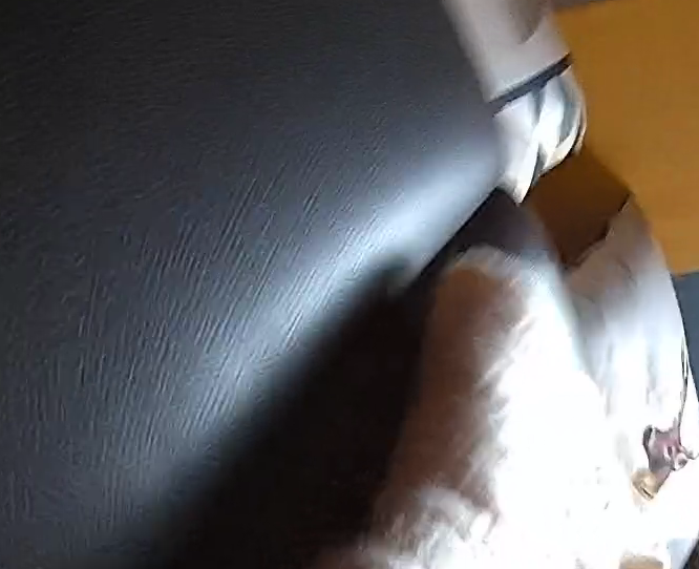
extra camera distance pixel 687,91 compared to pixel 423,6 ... 421 millimeters
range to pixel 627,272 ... 714 millimeters
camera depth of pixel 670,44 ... 662 millimeters
